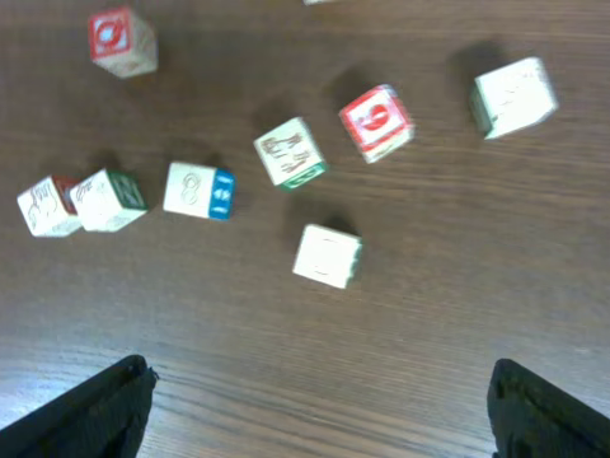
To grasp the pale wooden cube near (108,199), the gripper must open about 4.1 centimetres.
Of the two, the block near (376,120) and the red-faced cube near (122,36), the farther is the red-faced cube.
